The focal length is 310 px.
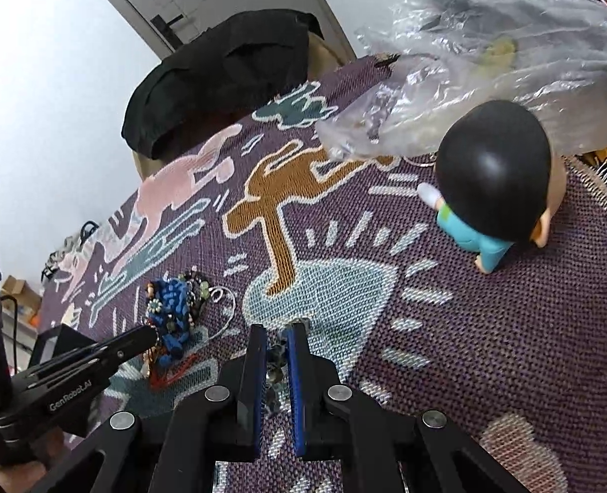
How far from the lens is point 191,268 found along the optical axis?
293 millimetres

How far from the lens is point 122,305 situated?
0.322 m

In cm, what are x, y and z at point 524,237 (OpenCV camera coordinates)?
(9.8, -0.5, 11.0)

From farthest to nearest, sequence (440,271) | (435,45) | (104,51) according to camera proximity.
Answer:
1. (104,51)
2. (435,45)
3. (440,271)

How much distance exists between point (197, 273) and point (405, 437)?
0.817 ft

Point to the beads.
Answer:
(274, 374)

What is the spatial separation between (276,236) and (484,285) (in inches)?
6.64

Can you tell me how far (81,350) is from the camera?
191mm

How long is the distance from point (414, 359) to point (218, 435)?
0.115 meters

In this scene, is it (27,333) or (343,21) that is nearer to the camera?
(343,21)

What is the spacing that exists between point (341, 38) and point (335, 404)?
6.051 feet

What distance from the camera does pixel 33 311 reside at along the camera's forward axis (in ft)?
5.951

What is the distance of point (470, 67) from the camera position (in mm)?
166

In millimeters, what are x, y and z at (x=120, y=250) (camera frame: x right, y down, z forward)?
(-286, 5, 422)

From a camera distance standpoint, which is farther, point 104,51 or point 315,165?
point 104,51

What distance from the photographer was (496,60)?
15.7 cm

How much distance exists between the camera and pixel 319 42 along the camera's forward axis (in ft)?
1.824

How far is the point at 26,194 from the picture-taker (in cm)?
138.7
